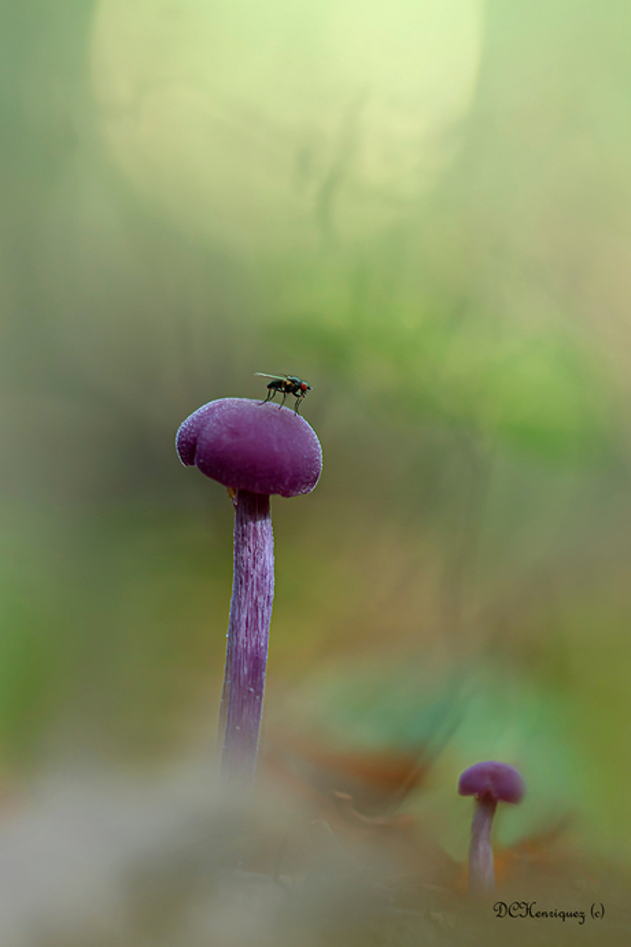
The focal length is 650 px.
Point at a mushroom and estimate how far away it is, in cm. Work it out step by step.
Position in the image: (250, 483)
Edge pixels: (242, 785), (253, 401)
Span in pixels = √((253 − 242)² + (785 − 401)²) = 384 px
Actual span ≈ 5.3 cm
Depth = focal length × actual span / span in pixels = 650 × 5.3 / 384 = 9.0 cm
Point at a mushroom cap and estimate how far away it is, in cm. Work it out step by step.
Position in the image: (251, 446)
Edge pixels: (179, 430), (321, 464)
Span in pixels = √((321 − 179)² + (464 − 430)²) = 146 px
Actual span ≈ 1.9 cm
Depth = focal length × actual span / span in pixels = 650 × 1.9 / 146 = 8.5 cm
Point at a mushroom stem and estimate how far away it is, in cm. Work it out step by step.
Position in the image: (248, 633)
Edge pixels: (240, 784), (257, 493)
Span in pixels = √((257 − 240)² + (784 − 493)²) = 291 px
Actual span ≈ 4.2 cm
Depth = focal length × actual span / span in pixels = 650 × 4.2 / 291 = 9.4 cm
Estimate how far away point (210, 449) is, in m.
0.08
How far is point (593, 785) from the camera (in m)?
0.10
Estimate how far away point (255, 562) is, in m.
0.09
